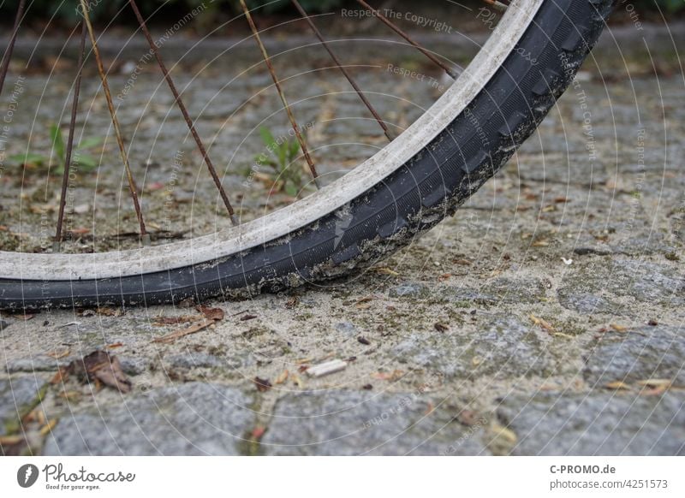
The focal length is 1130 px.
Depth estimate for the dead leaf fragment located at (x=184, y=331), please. Approximately 51.5cm
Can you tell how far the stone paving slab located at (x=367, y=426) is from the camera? Approximately 44.8cm
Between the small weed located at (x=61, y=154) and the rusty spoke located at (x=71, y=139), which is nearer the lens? The rusty spoke
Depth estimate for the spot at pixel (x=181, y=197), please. Approximately 70.9cm
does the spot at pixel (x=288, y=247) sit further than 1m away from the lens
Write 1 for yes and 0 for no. 0
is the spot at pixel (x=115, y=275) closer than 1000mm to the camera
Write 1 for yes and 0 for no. 1
